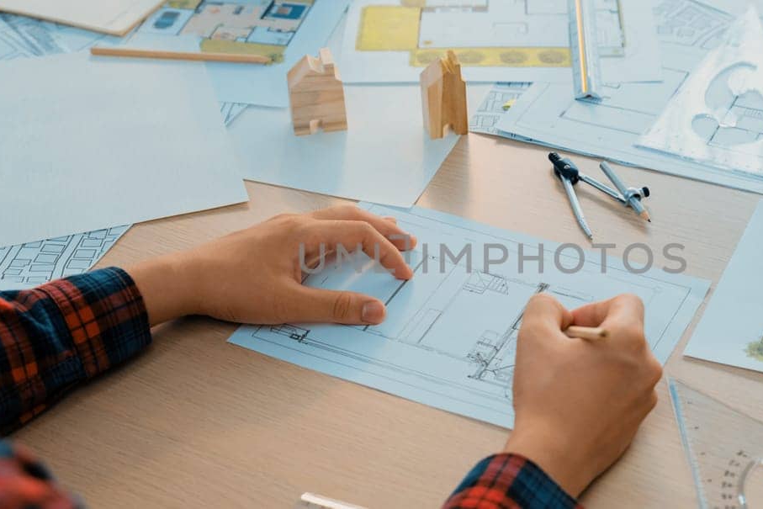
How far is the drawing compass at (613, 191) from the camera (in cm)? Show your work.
Edge pixels: (548, 153), (650, 221)
True span across the line of sight ≈ 12.4 cm
Span in the image = √((650 − 548)² + (221 − 153)²) = 123 px
Focal length ≈ 1000 px
Distance = focal length × true span ÷ span in the image = 1000 × 12.4 ÷ 123 = 100.8 cm
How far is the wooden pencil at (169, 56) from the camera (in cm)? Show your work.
Edge pixels: (89, 51), (272, 60)
True span across the line of sight ≈ 23.1 cm
Span in the image = √((272 − 89)² + (60 − 51)²) = 183 px
Distance = focal length × true span ÷ span in the image = 1000 × 23.1 ÷ 183 = 126.2 cm
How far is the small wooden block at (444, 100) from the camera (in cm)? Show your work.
Edge pixels: (450, 50), (458, 135)
True span across the line of sight ≈ 9.1 cm
Span in the image = √((458 − 450)² + (135 − 50)²) = 85 px
Distance = focal length × true span ÷ span in the image = 1000 × 9.1 ÷ 85 = 107.1 cm
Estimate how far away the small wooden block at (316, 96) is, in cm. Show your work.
Edge pixels: (322, 48), (332, 131)
True span across the line of sight ≈ 9.2 cm
Span in the image = √((332 − 322)² + (131 − 48)²) = 84 px
Distance = focal length × true span ÷ span in the image = 1000 × 9.2 ÷ 84 = 109.5 cm
